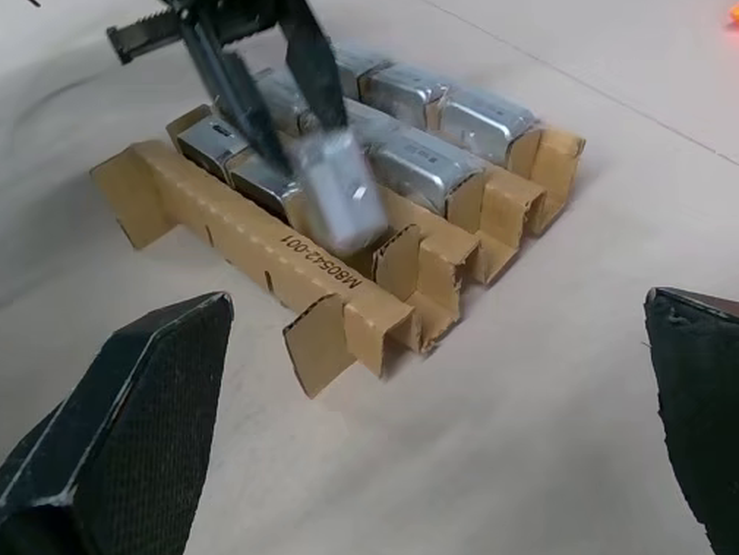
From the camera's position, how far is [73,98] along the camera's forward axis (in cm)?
40.8

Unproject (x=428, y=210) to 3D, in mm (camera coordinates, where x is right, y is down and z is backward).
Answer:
(25, -29, -249)

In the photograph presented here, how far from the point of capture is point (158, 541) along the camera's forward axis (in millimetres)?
70

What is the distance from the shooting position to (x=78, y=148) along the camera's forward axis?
1.204 ft

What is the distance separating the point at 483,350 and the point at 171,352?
18.0 cm

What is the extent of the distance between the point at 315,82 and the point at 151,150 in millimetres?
105

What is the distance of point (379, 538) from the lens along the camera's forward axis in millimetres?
196

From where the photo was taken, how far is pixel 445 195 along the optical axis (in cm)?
23.9

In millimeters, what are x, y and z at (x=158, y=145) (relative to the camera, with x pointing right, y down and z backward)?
(-107, -67, -296)

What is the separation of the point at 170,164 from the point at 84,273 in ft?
0.237

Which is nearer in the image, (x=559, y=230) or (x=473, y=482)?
(x=473, y=482)

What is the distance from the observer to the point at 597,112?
33.2cm

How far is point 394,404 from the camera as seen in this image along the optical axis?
229mm

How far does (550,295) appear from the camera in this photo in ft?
0.833

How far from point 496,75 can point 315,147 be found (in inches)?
7.54

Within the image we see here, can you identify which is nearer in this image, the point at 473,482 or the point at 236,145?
the point at 473,482

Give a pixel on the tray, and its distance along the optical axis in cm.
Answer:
[337, 303], 21.8 cm

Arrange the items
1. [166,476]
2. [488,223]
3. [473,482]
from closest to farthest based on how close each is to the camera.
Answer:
[166,476], [473,482], [488,223]
